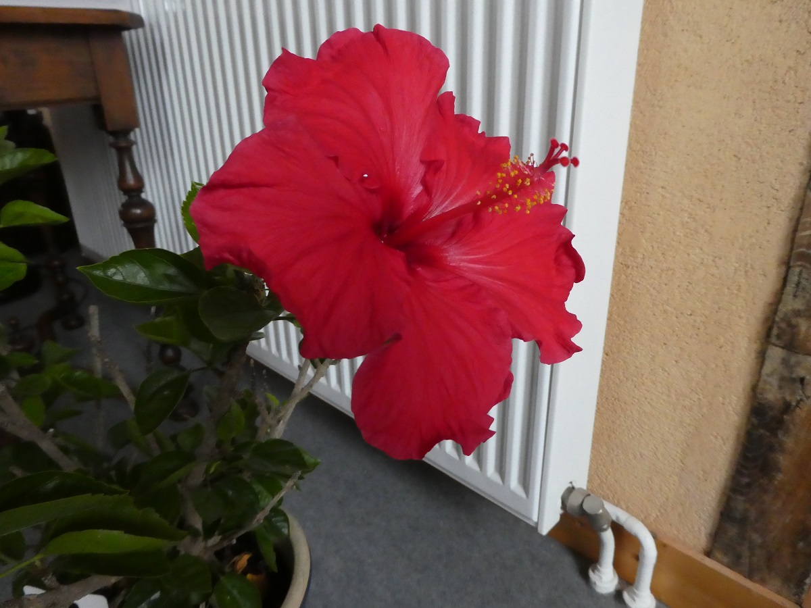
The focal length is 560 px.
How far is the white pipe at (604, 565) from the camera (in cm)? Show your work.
Opposite edges: (598, 532), (605, 594)
Physical span: about 7.3 cm
Apparent span = sqrt((605 - 598)^2 + (594 - 532)^2) = 62 px
Depth = focal length * physical span / apparent span = 560 * 7.3 / 62 = 65.9 cm
